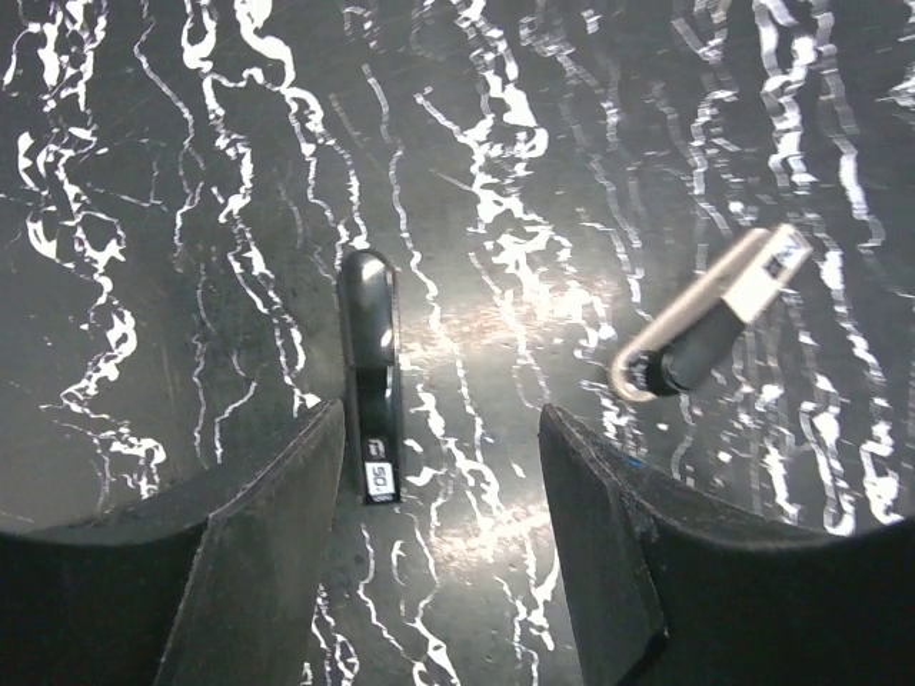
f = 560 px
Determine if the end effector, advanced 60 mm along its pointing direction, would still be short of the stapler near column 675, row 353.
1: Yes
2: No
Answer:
1
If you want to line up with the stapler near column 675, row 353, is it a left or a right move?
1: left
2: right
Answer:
2
